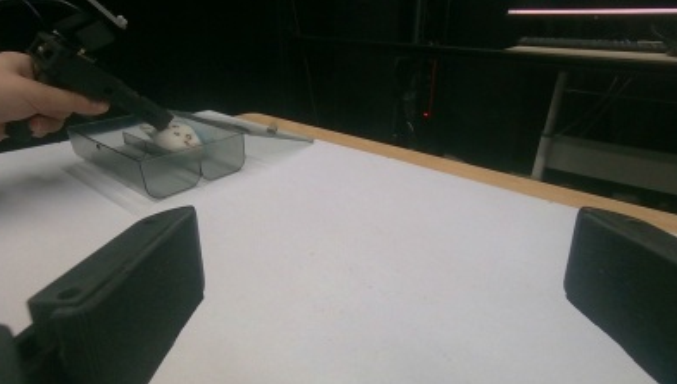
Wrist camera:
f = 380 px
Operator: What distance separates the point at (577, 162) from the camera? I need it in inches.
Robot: 62.4in
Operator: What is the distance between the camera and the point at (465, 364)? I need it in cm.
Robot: 20.6cm
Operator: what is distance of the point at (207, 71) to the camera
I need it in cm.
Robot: 106.9cm
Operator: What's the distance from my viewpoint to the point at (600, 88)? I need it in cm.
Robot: 180.9cm
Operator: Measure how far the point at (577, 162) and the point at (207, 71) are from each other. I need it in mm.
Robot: 1504mm
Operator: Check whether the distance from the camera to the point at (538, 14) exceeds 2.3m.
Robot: No
